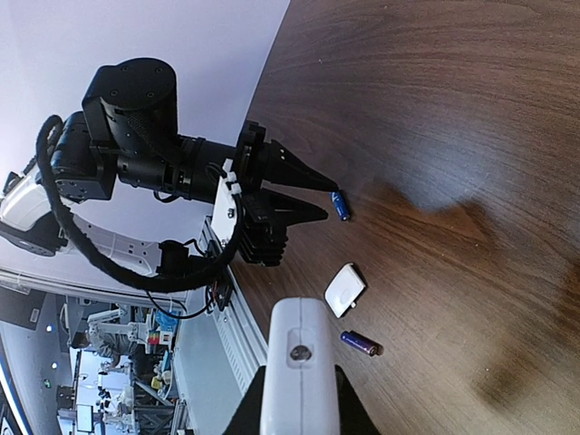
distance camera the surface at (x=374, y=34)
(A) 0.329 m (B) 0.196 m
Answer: A
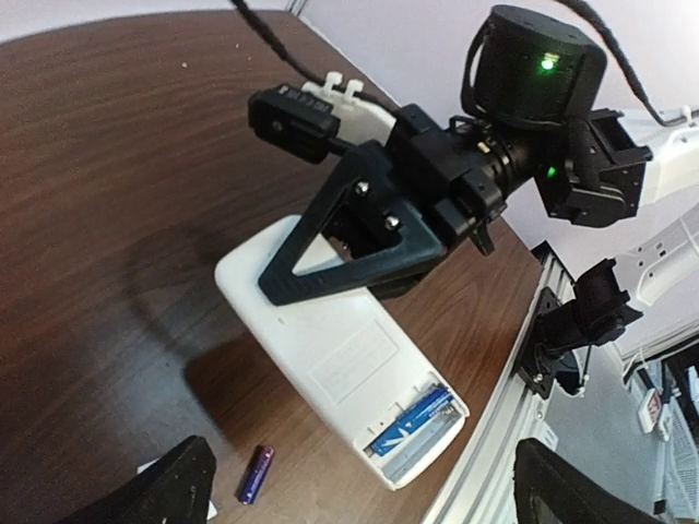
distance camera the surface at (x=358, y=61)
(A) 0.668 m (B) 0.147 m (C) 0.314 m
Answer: A
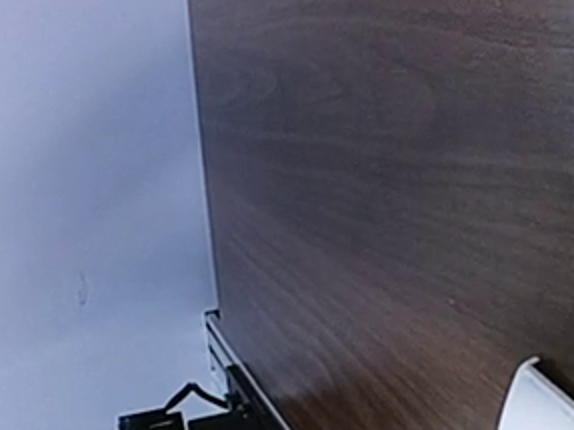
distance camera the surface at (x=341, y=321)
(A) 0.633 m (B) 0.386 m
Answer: B
